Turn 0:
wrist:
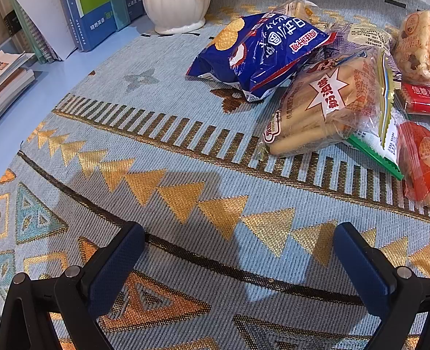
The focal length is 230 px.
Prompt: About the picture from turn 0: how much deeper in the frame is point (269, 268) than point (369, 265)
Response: 3.2cm more distance.

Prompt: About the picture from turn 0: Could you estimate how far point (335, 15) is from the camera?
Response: About 24.1cm from the camera.

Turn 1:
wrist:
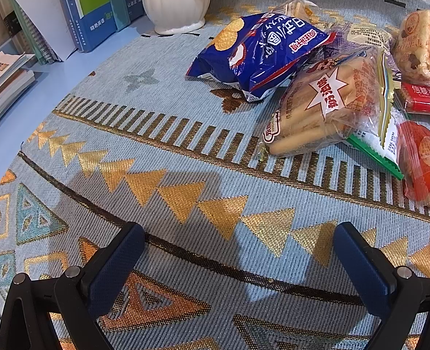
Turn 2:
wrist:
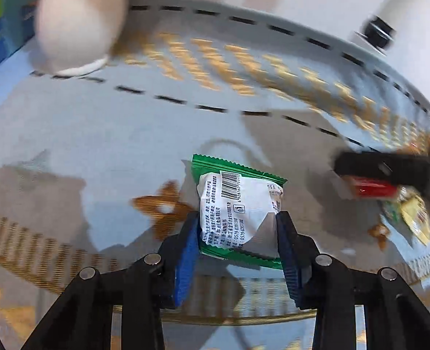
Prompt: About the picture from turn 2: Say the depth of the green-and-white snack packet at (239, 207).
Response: Approximately 11.6cm.

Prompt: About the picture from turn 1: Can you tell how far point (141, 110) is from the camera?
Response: 17.2cm, roughly.

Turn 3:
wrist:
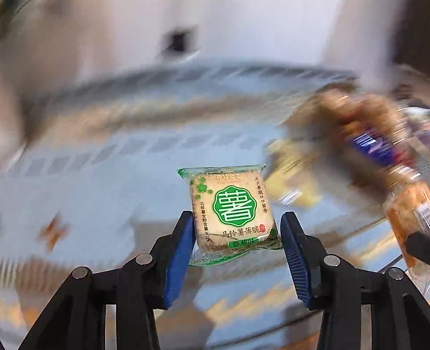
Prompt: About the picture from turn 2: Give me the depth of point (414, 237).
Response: That's 17.6cm.

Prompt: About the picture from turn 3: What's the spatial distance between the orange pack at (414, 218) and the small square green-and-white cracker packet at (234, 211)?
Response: Just about 14.3cm.

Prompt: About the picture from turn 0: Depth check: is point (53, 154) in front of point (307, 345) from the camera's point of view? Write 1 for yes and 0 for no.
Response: 0

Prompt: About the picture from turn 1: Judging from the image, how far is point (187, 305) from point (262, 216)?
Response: Best guess: 5.9cm.

